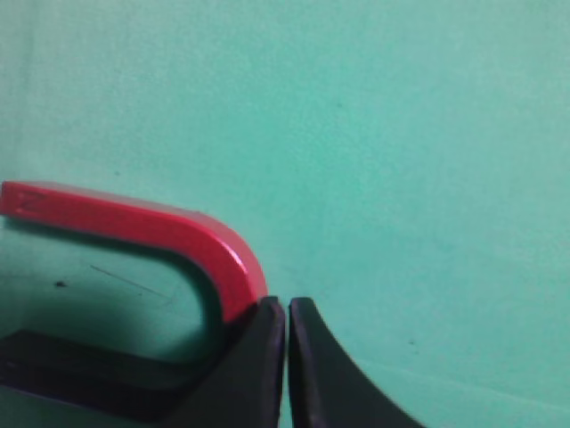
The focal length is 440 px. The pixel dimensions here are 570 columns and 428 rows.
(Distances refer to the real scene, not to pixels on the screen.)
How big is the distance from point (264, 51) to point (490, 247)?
0.095 metres

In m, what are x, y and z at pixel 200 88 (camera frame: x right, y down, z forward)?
(-0.028, -0.036, 0.143)

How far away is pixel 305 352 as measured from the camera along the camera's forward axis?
8.3cm

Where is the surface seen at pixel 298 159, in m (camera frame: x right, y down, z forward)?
(0.004, -0.013, 0.141)

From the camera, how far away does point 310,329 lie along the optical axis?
0.091m

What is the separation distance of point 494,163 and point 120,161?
12.1 cm

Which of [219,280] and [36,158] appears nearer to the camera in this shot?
[219,280]

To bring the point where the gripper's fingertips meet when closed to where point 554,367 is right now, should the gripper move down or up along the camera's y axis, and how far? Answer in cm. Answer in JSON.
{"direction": "down", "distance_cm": 2.8}

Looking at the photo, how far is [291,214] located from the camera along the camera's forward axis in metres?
0.142

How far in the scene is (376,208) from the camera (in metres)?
0.140

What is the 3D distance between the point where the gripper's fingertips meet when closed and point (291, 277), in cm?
2.1

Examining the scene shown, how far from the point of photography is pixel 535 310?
0.138 m

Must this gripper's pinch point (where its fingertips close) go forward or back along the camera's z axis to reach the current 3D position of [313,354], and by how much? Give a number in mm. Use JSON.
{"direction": "back", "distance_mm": 39}

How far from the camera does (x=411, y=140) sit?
0.455 feet

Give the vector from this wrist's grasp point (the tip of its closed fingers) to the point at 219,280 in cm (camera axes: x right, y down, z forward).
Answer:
(-1.8, -0.1, 0.6)

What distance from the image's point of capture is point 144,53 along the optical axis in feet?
0.476

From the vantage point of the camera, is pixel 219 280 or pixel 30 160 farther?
pixel 30 160

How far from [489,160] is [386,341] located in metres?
0.066

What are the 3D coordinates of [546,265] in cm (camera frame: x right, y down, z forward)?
(8.1, 2.1, 13.7)

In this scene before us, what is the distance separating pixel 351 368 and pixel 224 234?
0.212 feet

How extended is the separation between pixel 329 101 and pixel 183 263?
0.230 ft

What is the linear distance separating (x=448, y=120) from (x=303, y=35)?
53mm

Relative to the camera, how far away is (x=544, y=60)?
13.5 cm

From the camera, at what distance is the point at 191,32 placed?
0.143 meters
